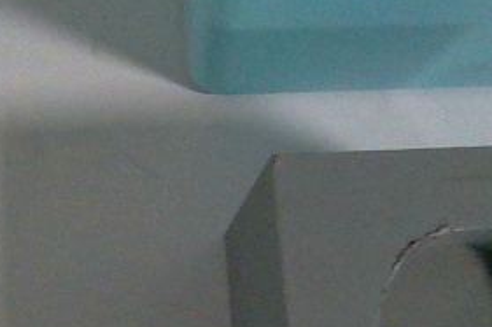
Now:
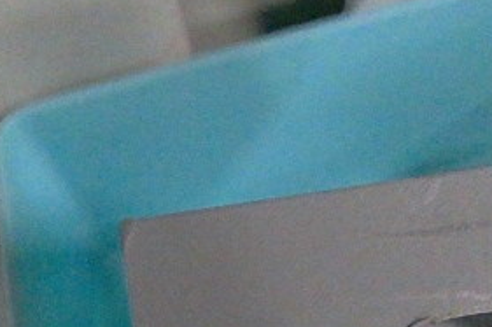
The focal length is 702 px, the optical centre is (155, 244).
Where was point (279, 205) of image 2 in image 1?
moved
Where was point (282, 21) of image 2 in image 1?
out of view
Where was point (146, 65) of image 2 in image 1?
out of view
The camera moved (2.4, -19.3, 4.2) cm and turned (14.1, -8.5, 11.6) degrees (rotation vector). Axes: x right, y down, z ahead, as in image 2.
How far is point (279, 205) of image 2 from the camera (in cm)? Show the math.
In image 1: it moved, so can't triangulate
Estimated depth ≈ 8.9 cm
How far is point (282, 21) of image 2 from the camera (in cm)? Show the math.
In image 1: out of view, so can't triangulate
Estimated depth ≈ 23.6 cm
